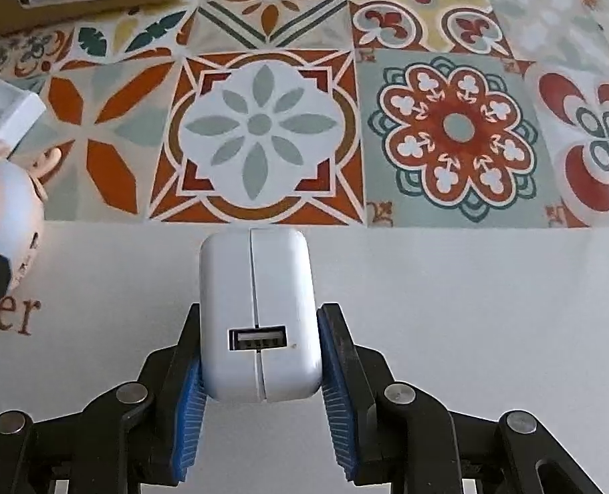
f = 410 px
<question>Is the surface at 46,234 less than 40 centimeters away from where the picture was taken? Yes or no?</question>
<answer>yes</answer>
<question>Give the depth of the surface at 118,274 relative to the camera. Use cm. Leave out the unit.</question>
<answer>15.6</answer>
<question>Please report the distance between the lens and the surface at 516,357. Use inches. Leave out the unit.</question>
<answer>5.5</answer>
